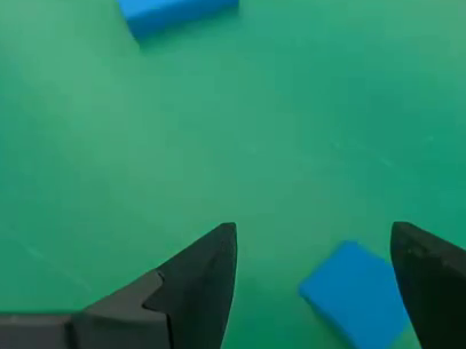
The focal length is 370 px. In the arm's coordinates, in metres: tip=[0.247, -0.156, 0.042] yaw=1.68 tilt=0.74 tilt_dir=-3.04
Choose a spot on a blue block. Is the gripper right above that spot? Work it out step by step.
Blue block: pixel (357, 301)
Spot straight below the gripper: (300, 262)
Offset right in the image ~ 0.021 m
Offset up in the image ~ -0.016 m
Image right, in the arm's axes = (cos(yaw), sin(yaw)) = (cos(1.68), sin(1.68)) = (-0.109, 0.994)
Image up, in the arm's axes = (-sin(yaw), cos(yaw)) = (-0.994, -0.109)
Move = offset right * image right + offset up * image up = 0.021 * (-0.109, 0.994) + (-0.016) * (-0.994, -0.109) = (0.014, 0.023) m
Target = tip + move = (0.247, -0.156) + (0.014, 0.023) = (0.261, -0.133) m
Distance to move = sqrt(0.014**2 + 0.023**2) = 0.027 m
Lined up (within 0.02 m)? 0.027 >= 0.02, so no
